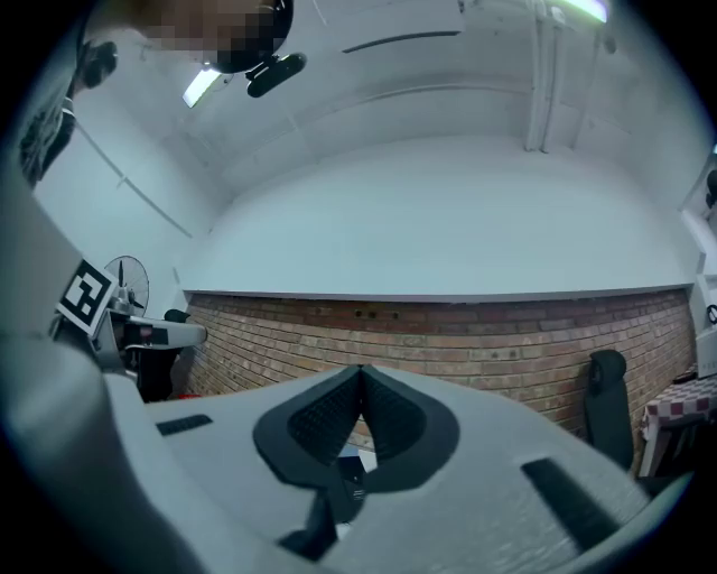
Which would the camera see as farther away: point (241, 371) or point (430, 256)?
That would be point (241, 371).
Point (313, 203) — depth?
Estimated at 1269 millimeters.
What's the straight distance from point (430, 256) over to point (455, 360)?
My estimate is 466 millimeters.
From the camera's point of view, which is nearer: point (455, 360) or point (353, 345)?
Point (455, 360).
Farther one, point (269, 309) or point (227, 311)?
That would be point (227, 311).
